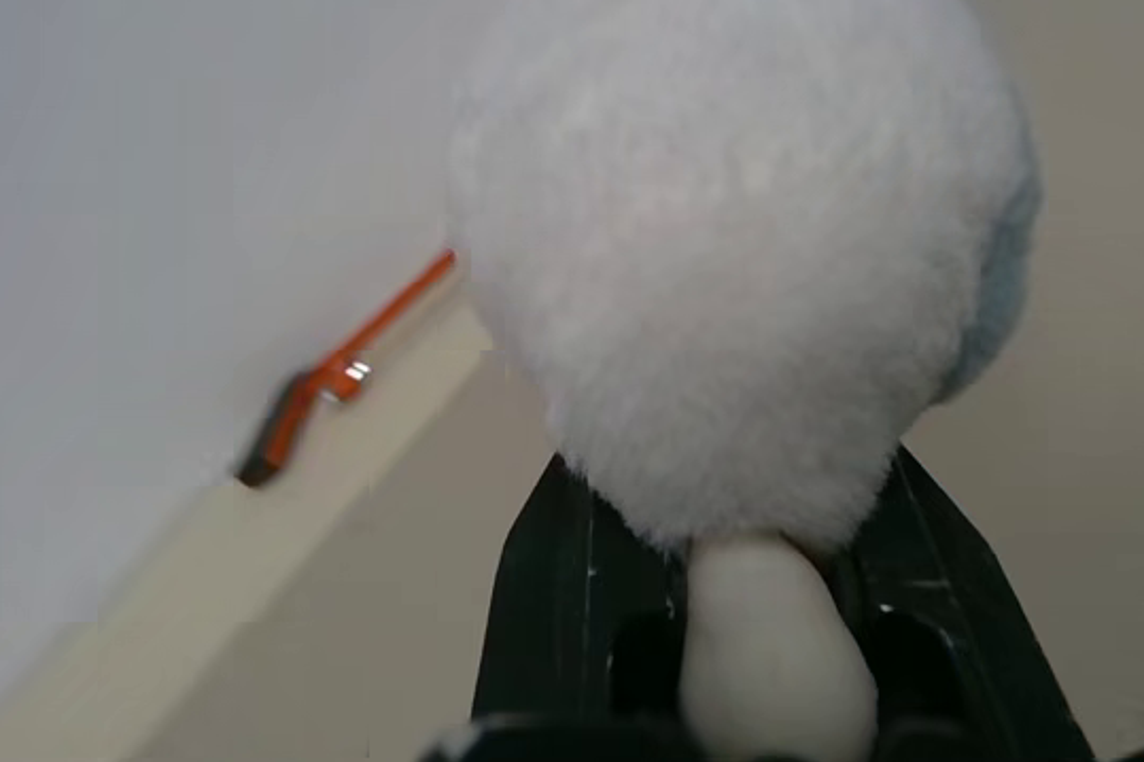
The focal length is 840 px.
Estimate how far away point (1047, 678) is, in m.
0.06
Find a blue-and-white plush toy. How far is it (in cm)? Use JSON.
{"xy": [741, 168], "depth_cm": 6.2}
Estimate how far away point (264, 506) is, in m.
0.47
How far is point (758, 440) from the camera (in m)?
0.06
